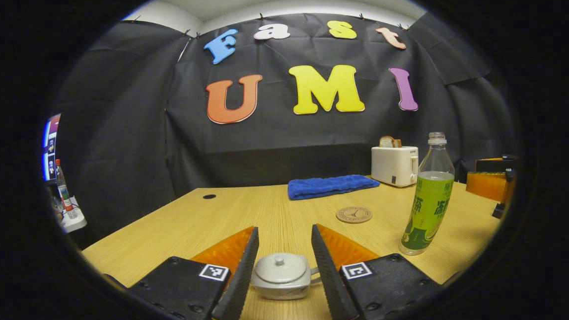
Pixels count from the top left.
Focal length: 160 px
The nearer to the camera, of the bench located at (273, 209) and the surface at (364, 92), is the bench located at (273, 209).
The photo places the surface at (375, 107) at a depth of 0.61 m.
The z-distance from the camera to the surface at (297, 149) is 0.65 m.
